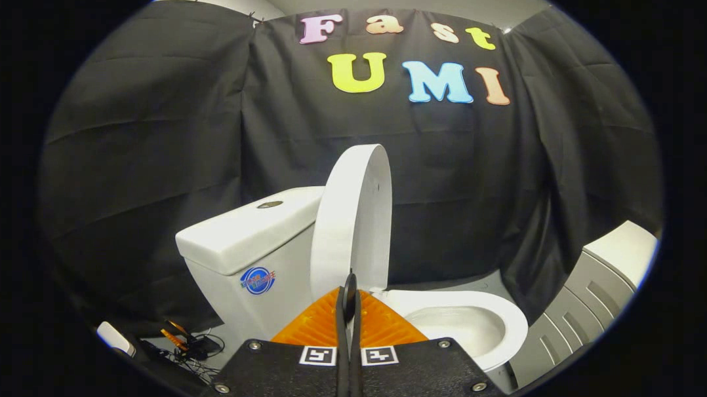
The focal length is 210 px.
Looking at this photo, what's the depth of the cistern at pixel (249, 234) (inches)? 9.2 in, roughly.
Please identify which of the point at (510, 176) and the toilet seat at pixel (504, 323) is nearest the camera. The toilet seat at pixel (504, 323) sits closer.
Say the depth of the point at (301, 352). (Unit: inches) Its depth is about 2.4 in.
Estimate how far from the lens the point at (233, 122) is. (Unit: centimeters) Somewhere near 93.9 cm.
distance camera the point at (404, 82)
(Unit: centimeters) Roughly 101.3 cm from the viewpoint.
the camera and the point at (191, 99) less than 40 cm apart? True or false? false
